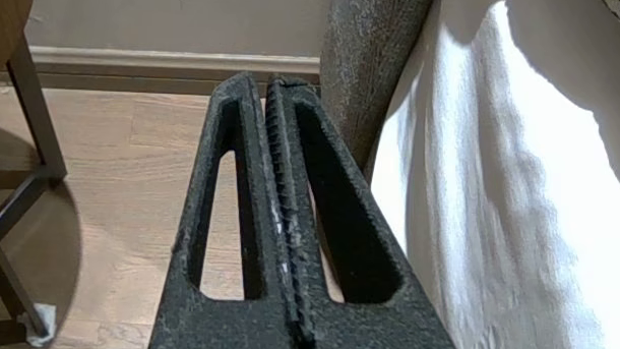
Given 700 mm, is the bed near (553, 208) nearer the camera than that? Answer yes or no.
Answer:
Yes
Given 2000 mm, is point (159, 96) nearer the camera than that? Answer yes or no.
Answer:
Yes
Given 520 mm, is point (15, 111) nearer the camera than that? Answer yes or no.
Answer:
No
